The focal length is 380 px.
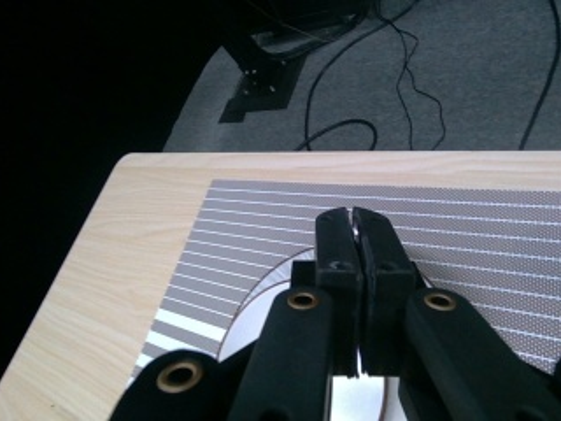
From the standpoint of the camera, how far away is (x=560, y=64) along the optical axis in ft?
3.352

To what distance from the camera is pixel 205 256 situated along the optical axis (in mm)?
399

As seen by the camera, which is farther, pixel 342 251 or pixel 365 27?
pixel 365 27

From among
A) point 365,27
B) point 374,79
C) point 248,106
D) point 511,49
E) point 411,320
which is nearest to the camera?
point 411,320

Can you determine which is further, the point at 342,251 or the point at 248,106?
the point at 248,106

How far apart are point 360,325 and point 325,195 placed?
0.278m

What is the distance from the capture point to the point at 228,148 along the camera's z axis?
1.568 m

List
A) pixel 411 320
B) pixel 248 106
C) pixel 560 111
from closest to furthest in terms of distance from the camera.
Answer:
pixel 411 320 < pixel 560 111 < pixel 248 106

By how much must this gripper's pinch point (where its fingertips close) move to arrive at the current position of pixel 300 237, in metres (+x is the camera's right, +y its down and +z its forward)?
(0.001, 0.018, 0.237)

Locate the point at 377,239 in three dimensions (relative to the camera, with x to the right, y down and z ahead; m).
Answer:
(0.023, 0.007, 0.089)

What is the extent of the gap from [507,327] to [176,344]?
11.18 inches

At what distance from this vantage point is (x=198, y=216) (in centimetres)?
43.2

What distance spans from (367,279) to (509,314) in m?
0.211

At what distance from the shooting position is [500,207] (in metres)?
0.267

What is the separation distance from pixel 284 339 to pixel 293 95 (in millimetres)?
1532

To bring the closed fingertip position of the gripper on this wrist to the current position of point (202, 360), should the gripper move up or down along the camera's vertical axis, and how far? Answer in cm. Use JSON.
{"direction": "down", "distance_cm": 1.7}

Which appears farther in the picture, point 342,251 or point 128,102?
point 128,102

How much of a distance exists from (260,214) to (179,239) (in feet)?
0.348

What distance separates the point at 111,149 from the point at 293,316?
122.5cm

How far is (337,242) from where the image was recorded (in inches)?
3.52

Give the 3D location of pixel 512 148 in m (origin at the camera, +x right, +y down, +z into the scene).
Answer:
(0.633, -0.170, 0.989)

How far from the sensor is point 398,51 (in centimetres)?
134.2

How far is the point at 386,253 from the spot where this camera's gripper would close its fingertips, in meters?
0.030

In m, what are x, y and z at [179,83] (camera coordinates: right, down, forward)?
(-0.362, -0.461, 1.408)

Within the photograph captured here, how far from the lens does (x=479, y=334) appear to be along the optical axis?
59 mm

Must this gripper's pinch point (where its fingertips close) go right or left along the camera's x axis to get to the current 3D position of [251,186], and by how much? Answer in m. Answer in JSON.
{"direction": "left", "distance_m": 0.047}

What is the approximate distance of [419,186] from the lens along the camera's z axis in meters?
0.308
